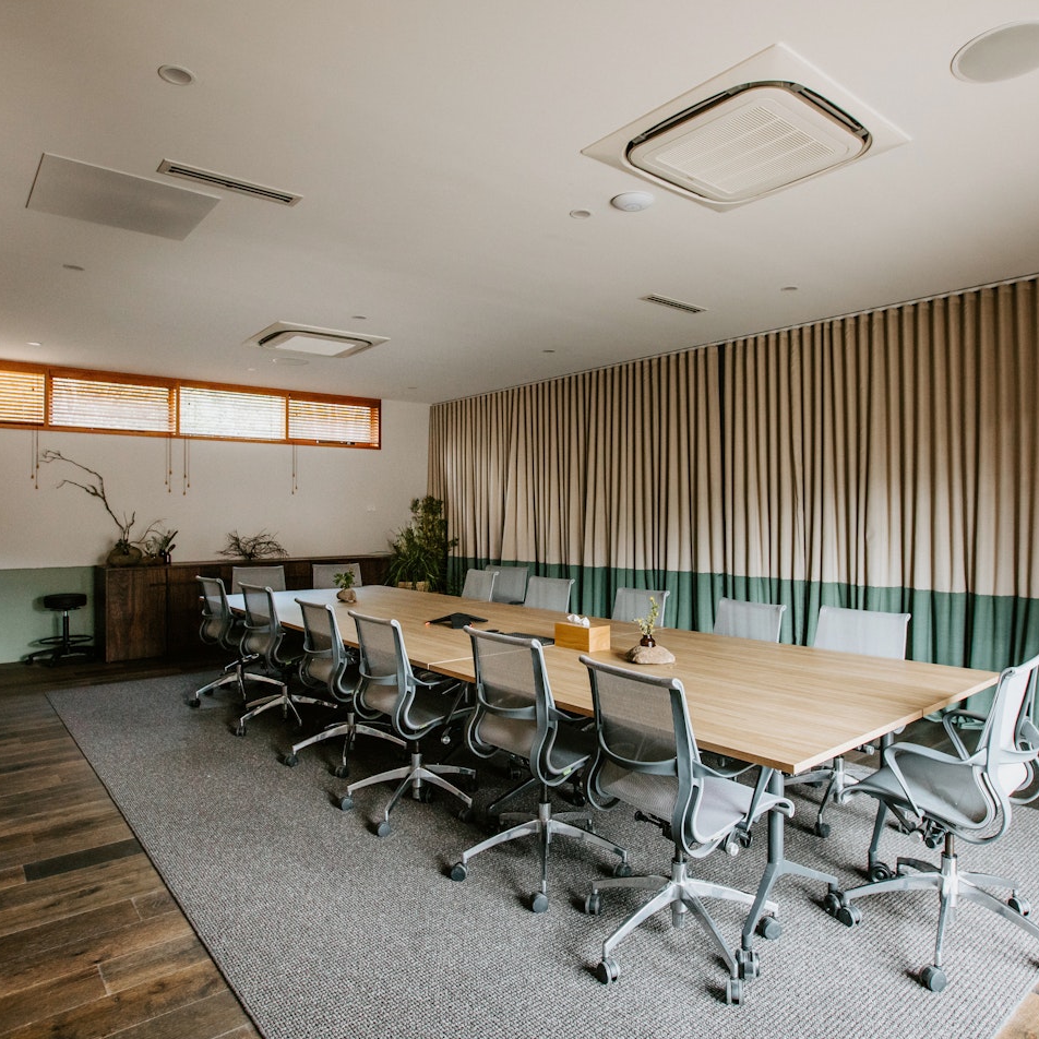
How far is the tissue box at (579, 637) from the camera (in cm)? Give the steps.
Edge pixels: (554, 636), (610, 639)
Physical span ≈ 29.1 cm
Span in the image = sqrt((610 - 554)^2 + (639 - 636)^2) = 56 px
Focal length ≈ 730 px
Depth = focal length * physical span / span in the image = 730 * 29.1 / 56 = 379.3 cm
